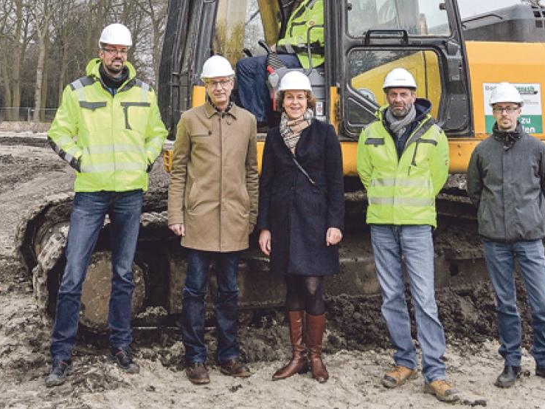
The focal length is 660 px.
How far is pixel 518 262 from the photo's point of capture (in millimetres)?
4133

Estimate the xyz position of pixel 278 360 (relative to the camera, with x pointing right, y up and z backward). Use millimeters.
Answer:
(40, -1066, -4515)

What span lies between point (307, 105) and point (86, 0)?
3123 cm

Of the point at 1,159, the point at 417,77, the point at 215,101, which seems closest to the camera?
the point at 215,101

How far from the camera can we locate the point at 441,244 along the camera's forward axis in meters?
5.18

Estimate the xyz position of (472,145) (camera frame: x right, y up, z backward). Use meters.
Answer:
(1.41, 0.42, -4.74)

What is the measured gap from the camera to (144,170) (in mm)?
4034

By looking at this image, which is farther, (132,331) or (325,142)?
(132,331)

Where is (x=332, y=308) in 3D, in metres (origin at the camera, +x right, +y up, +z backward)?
(0.45, -0.79, -5.05)

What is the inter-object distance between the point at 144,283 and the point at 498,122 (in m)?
2.60

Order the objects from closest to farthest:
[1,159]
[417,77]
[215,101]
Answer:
[215,101]
[417,77]
[1,159]

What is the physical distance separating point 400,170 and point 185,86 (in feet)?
5.52

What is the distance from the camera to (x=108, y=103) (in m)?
3.95

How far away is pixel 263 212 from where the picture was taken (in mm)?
4088

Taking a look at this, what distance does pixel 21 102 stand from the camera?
40.7 metres

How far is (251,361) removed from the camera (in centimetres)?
449

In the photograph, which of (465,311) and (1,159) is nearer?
(465,311)

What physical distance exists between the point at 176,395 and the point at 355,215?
1.94 m

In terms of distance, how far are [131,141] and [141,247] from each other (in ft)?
3.41

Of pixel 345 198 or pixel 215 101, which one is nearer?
pixel 215 101

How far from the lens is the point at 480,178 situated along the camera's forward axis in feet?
13.8

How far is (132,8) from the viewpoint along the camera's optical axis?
2865 centimetres

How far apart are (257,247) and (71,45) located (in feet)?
109
